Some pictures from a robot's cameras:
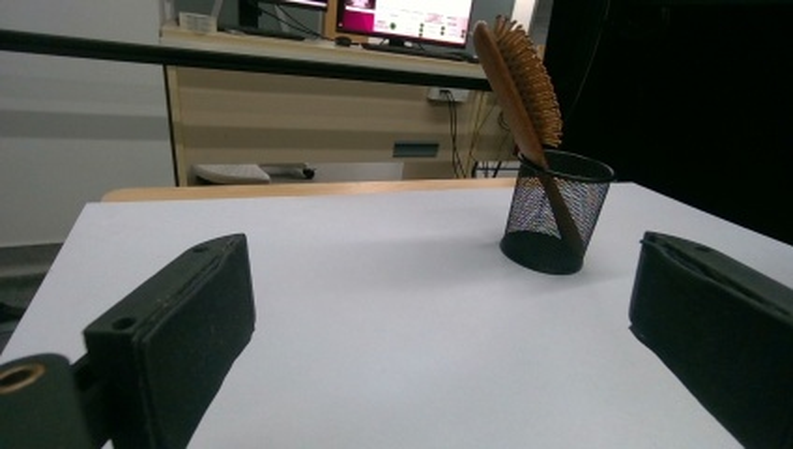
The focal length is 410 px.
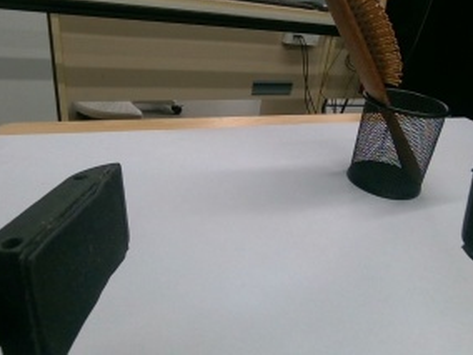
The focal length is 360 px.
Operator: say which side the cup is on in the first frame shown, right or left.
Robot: right
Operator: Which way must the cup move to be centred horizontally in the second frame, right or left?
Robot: left
